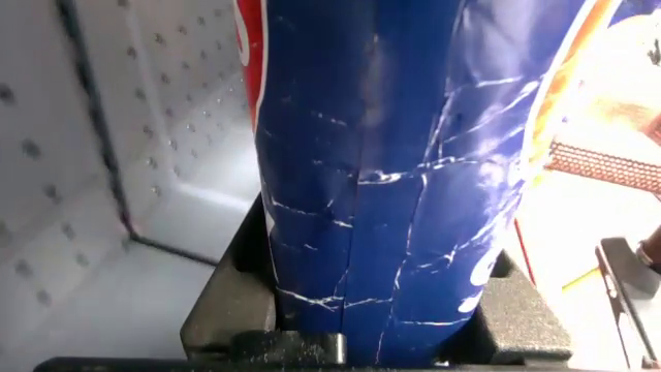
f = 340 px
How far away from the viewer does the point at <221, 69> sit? 11.2 inches
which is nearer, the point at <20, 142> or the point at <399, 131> the point at <399, 131>
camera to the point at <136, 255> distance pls 8.3 inches
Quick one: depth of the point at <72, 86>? 6.0 inches
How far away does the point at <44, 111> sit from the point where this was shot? 5.6 inches
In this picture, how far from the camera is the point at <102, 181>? 7.4 inches
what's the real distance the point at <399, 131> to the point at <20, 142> 6.3 inches
